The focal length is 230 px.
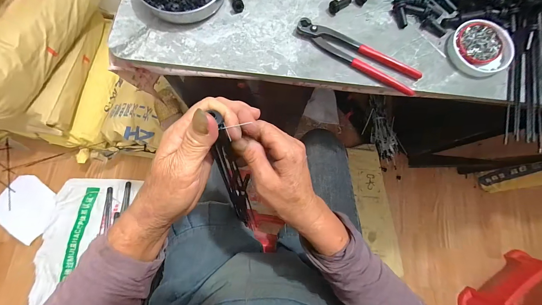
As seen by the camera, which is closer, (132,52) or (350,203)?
(132,52)

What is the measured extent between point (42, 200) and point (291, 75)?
132.7 cm

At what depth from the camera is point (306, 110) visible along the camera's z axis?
1114 mm

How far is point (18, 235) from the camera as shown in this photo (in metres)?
1.036

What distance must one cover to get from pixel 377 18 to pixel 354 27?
1.75 inches

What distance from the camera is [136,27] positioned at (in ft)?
1.193

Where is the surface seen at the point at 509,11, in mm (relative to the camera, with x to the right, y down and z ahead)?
(387, -228, 374)

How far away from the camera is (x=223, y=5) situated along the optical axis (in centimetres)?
37.5

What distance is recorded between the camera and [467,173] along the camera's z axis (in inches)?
44.14

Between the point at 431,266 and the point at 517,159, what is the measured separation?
600 millimetres

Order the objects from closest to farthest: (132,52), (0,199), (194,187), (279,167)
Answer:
(194,187)
(279,167)
(132,52)
(0,199)

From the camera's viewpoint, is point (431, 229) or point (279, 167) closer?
point (279, 167)

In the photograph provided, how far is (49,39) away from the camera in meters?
0.799

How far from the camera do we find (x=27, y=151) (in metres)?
1.123

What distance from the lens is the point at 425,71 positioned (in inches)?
14.12

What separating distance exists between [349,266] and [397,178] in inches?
40.46

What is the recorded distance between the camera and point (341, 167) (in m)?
0.498

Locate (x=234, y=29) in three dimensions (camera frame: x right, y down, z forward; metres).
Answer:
(-0.059, -0.197, 0.367)

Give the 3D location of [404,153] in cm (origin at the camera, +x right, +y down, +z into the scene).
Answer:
(62.5, 0.3, 108.0)

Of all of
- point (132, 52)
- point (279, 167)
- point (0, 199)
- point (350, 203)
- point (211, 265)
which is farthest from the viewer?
point (0, 199)

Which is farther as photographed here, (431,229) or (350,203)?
(431,229)

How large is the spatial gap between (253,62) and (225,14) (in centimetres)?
9.7

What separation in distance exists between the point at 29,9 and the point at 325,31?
1016 mm
